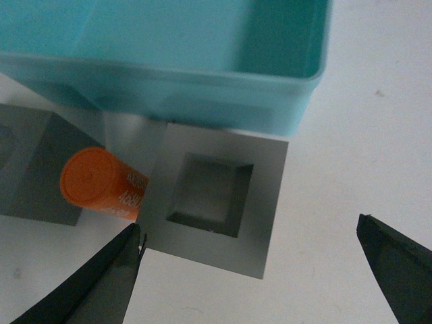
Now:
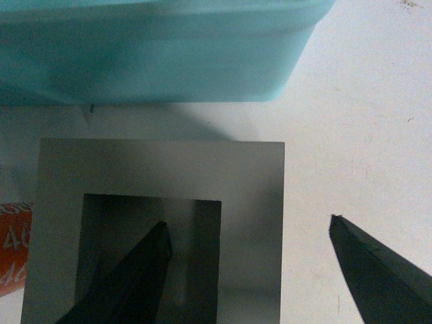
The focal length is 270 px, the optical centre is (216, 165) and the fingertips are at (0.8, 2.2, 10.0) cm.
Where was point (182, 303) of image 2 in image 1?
[223, 222]
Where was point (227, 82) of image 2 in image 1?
[262, 118]
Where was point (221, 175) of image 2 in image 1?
[256, 153]
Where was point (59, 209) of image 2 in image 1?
[172, 157]
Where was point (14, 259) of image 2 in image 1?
[135, 192]
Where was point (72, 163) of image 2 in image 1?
[182, 138]
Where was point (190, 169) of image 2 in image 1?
[241, 148]
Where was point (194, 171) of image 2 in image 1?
[243, 149]
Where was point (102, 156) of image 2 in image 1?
[197, 137]
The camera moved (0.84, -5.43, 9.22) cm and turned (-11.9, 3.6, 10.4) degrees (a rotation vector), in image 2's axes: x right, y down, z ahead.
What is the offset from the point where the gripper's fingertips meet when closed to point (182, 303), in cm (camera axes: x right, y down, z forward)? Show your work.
Match in image 1: (223, 222)
Lens distortion: small
Without the rotation = (223, 222) rotated by (11.9, -3.6, -10.4) degrees = (211, 165)
Shift in y = 165 - 303 = -138 px
Pixels from centre = 165 - 165 = 0 px
Depth = (focal length * move down - pixels from centre * move ahead) / shift = (270 * (-5.43) - 0 * 9.22) / (-138) = (-1466.1 - 0) / (-138) = -1466.1 / (-138) = 10.6 cm
Right of the camera = (x - centre x) * depth / focal length = (182 - 216) * 10.6 / 270 = -1.3 cm
Down from the camera = (y - centre y) * depth / focal length = (303 - 165) * 10.6 / 270 = 5.4 cm
From the fingertips = (right, down, depth) - fingertips = (-1.3, 5.4, 10.6) - (0.8, 2.2, 10.0) = (-2.1, 3.2, 0.6) cm
Between the fingers? no
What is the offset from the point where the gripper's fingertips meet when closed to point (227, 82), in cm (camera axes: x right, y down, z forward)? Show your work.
Match in image 1: (262, 118)
Lens distortion: small
Without the rotation = (262, 118) rotated by (11.9, -3.6, -10.4) degrees = (232, 51)
Shift in y = 51 - 82 = -31 px
Pixels from centre = 51 - 165 = -114 px
Depth = (focal length * move down - pixels from centre * move ahead) / shift = (270 * (-5.43) - (-114) * 9.22) / (-31) = (-1466.1 - (-1051.08)) / (-31) = -415.02 / (-31) = 13.4 cm
Right of the camera = (x - centre x) * depth / focal length = (227 - 216) * 13.4 / 270 = 0.5 cm
Down from the camera = (y - centre y) * depth / focal length = (82 - 165) * 13.4 / 270 = -4.1 cm
From the fingertips = (right, down, depth) - fingertips = (0.5, -4.1, 13.4) - (0.8, 2.2, 10.0) = (-0.3, -6.3, 3.4) cm
Between the fingers? no
